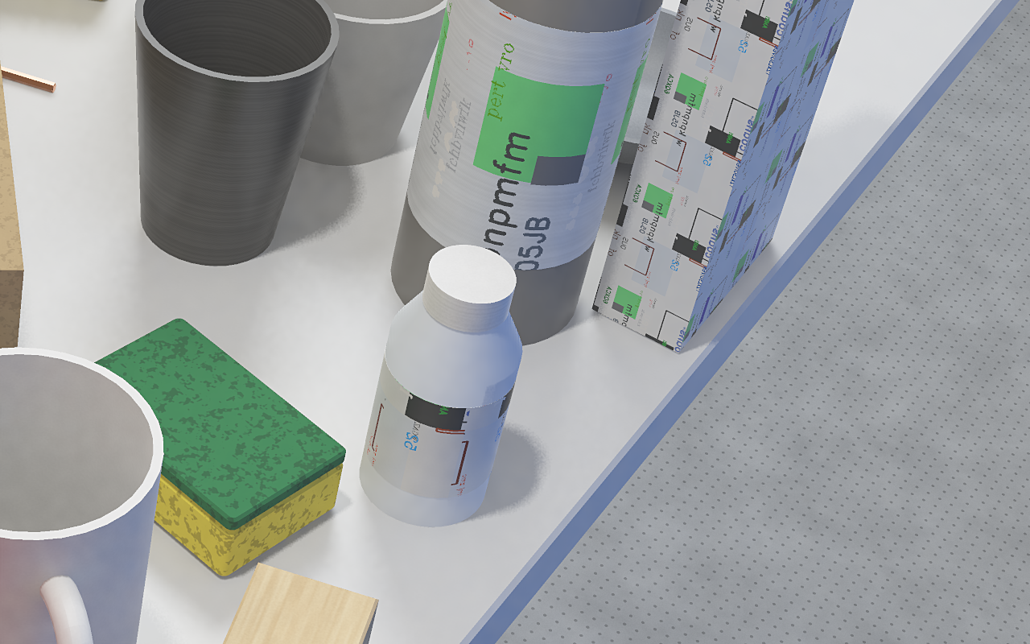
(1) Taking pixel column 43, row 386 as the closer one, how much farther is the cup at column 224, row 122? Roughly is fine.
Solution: 6 inches.
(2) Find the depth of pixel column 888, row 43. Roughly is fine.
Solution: 46 inches.
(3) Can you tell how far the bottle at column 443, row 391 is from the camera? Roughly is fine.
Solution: 33 inches.
